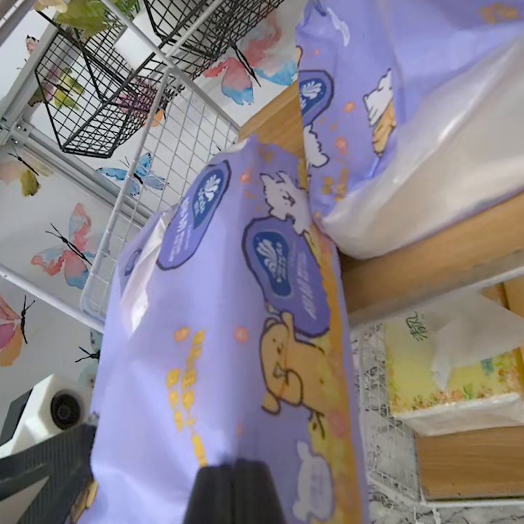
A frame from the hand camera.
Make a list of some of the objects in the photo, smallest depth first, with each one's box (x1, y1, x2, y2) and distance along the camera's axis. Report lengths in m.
butterfly decoration: [204, 11, 297, 105], 0.582 m
butterfly decoration: [31, 202, 92, 289], 0.830 m

